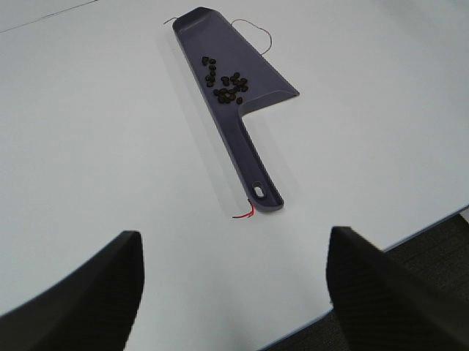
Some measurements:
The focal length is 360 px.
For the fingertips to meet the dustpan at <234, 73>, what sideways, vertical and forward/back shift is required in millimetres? Right by 8 mm, up by 10 mm, forward by 382 mm
